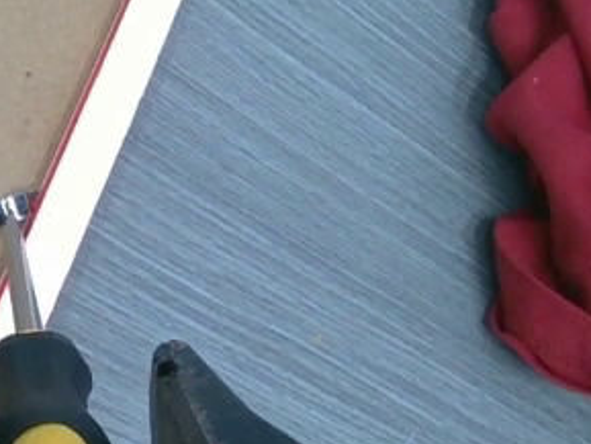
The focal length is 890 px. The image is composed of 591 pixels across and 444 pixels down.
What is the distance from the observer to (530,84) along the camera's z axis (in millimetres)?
362

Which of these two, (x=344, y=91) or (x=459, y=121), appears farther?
(x=459, y=121)

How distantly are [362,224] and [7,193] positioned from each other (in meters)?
0.141

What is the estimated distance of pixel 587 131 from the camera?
1.217 feet

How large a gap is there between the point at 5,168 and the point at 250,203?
0.093 metres

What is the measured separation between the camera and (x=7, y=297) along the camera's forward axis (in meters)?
0.243

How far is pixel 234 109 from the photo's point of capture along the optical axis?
1.042 ft

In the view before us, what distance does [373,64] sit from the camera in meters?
0.359

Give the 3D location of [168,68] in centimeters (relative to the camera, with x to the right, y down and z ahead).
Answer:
(-4.4, -5.3, 30.5)

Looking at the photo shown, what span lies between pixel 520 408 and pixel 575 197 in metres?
0.088

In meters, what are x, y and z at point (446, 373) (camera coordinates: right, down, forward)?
(0.055, 0.058, 0.358)

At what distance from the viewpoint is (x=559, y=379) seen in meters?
0.366

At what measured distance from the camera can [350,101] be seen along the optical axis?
13.77 inches

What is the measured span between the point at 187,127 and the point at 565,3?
0.158m

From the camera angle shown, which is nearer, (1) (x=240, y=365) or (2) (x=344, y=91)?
(1) (x=240, y=365)

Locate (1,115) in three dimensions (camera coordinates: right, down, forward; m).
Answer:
(-0.088, -0.033, 0.257)

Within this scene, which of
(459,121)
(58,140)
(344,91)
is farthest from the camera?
(459,121)

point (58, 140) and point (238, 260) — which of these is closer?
point (58, 140)

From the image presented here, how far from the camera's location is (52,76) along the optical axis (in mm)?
269

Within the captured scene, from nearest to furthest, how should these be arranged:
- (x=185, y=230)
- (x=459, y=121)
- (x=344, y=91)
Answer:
(x=185, y=230) < (x=344, y=91) < (x=459, y=121)

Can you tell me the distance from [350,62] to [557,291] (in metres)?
0.116

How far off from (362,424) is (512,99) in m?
0.135

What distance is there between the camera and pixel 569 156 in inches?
13.87
